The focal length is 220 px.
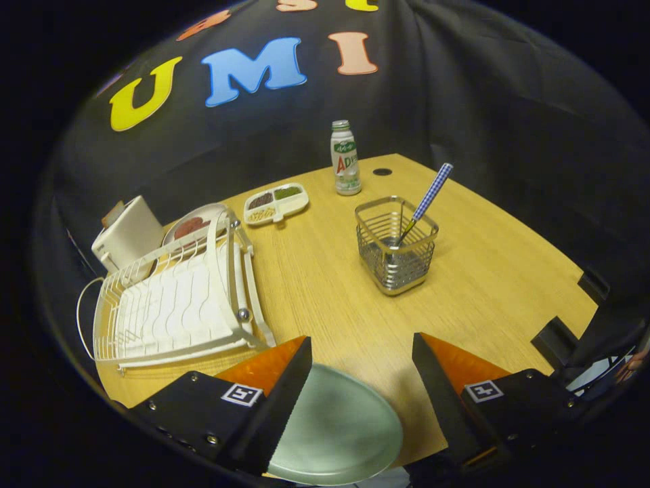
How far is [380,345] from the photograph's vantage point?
0.217 metres

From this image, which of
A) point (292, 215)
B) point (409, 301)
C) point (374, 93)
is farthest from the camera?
point (374, 93)

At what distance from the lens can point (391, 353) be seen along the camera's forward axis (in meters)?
0.206

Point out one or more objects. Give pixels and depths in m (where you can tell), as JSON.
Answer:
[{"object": "white box", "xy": [126, 238]}, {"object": "pale green plate", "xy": [339, 428]}, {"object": "round dish", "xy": [194, 223], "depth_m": 0.524}, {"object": "divided snack tray", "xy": [277, 203], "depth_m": 0.517}, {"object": "square wire basket", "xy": [395, 246]}, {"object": "spoon", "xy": [426, 198]}]

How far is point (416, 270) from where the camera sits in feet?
0.809

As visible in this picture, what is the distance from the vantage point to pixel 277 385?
3.15 inches

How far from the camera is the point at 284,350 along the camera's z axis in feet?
0.389

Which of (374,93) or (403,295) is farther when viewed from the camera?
(374,93)

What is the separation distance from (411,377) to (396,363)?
0.081ft

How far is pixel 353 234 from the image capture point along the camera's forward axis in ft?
1.280

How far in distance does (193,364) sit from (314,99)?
0.890 m

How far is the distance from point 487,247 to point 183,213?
0.885 meters

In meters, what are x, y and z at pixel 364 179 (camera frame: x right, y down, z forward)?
(0.102, -0.202, 0.572)

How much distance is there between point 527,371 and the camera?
4.9cm

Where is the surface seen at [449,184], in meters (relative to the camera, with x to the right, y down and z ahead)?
(0.309, -0.179, 0.481)

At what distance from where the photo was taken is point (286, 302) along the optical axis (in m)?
0.299

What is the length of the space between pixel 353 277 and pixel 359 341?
109mm

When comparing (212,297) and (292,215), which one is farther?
(292,215)
